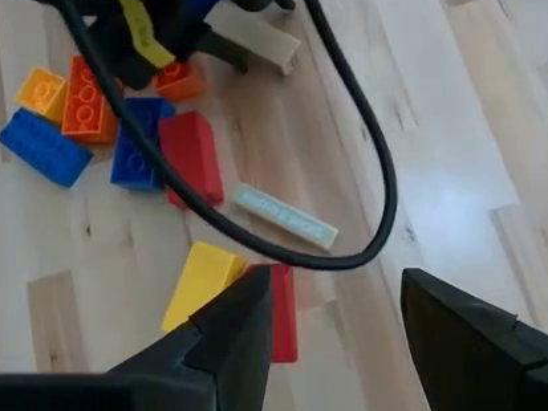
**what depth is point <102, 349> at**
30.6 cm

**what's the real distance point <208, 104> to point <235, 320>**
27.4 cm

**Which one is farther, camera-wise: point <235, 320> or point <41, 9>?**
point <41, 9>

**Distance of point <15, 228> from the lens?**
34.1 cm

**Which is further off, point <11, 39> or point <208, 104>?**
point <11, 39>

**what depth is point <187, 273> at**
27.3 cm

